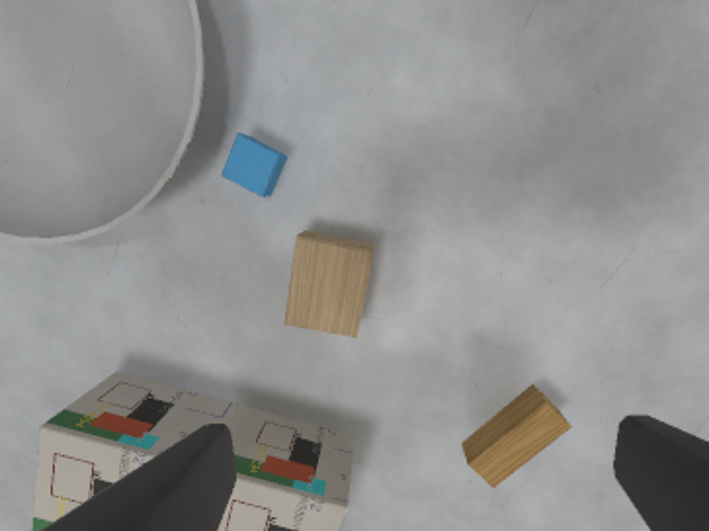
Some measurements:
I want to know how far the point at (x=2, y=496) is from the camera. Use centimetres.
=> 35.8
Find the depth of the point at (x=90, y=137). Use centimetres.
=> 30.7
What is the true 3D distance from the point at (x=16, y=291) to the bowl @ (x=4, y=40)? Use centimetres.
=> 14.9
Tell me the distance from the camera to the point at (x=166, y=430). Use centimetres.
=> 28.2
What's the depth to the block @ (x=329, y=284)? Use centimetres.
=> 28.2
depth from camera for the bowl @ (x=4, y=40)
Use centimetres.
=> 30.2
